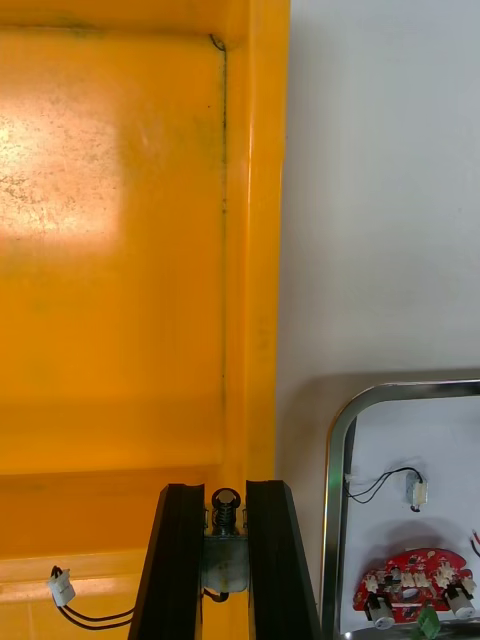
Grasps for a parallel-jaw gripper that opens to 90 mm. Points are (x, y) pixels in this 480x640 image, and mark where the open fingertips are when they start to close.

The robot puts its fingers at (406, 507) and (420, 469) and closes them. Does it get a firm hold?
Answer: No

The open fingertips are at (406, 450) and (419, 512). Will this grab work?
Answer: No

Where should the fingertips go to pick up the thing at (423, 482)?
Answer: [[392, 492], [434, 484]]

